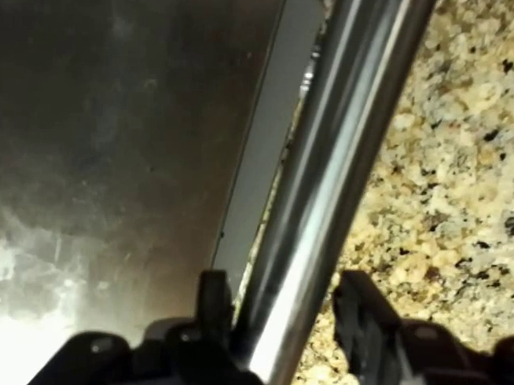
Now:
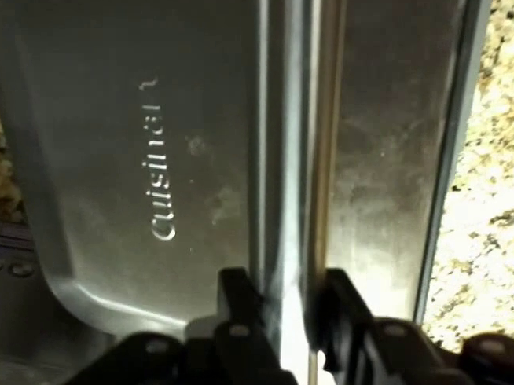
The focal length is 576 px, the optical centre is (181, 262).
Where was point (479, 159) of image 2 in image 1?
hidden
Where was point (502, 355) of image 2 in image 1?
on the gripper
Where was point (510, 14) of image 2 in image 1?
hidden
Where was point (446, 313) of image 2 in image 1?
out of view
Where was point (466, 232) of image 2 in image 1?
out of view
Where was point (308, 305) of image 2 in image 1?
moved
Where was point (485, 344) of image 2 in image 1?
on the gripper
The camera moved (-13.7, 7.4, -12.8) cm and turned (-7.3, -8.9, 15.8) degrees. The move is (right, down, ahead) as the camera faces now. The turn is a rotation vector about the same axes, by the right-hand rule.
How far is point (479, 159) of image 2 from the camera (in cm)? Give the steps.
Same point in image 1: hidden, so can't triangulate
Depth ≈ 51.1 cm
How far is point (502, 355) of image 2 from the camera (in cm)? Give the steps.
Same point in image 1: it moves with the camera, so can't triangulate
Depth ≈ 11.7 cm
